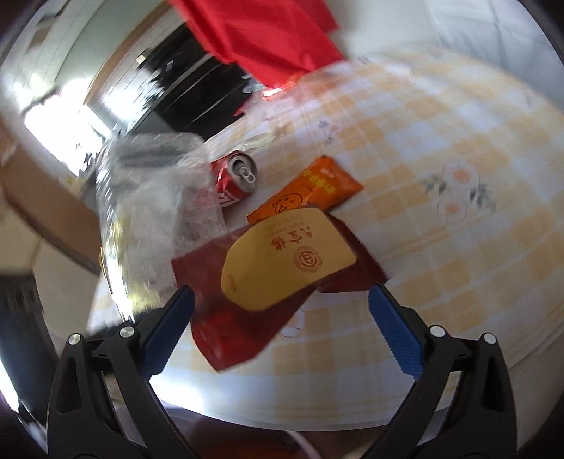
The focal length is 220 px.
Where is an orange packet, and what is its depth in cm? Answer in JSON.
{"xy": [310, 190], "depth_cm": 21.5}
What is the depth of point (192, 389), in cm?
16.5
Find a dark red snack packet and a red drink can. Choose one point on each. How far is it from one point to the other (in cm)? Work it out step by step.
Dark red snack packet: pixel (268, 282), depth ≈ 11.2 cm
Red drink can: pixel (236, 180), depth ≈ 25.3 cm
Gap across the image ≈ 9.8 cm
Depth gap = 25.3 − 11.2 = 14.1 cm
Distance = √(gap across the image² + depth gap²) = √(9.8² + 14.1²) = 17.2 cm
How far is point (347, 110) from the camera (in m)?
0.277
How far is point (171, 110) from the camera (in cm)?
164.9
